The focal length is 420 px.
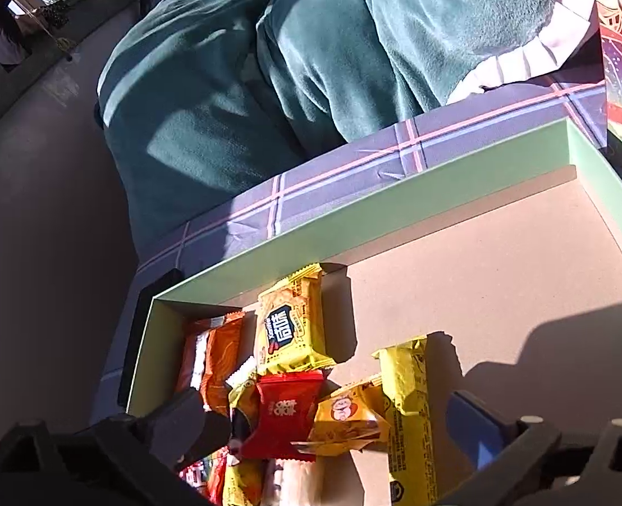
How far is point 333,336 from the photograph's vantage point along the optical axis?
30.2 centimetres

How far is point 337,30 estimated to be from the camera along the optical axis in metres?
0.45

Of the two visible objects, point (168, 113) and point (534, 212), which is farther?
point (168, 113)

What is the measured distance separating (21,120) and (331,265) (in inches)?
44.59

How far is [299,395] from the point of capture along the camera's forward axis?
264 millimetres

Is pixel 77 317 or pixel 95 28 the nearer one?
pixel 77 317

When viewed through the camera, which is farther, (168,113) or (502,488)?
(168,113)

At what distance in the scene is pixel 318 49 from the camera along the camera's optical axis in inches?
18.16

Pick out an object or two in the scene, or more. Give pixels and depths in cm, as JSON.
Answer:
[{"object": "long yellow bar", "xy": [411, 418], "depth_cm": 21.0}, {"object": "red packet", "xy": [286, 415], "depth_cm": 25.0}, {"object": "yellow biscuit packet", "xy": [292, 326], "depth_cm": 30.1}]

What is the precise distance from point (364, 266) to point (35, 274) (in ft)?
3.19

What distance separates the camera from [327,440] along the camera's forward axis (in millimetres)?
213

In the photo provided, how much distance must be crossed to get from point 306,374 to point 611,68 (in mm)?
297

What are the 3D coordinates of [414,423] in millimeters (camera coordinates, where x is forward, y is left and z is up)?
(208, -56, -92)

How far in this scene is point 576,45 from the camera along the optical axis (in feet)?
0.86

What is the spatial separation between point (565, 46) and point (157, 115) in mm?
503

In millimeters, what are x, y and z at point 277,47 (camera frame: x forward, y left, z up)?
(523, 47, 282)

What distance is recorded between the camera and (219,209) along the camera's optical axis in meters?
0.51

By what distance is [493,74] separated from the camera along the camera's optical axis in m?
0.36
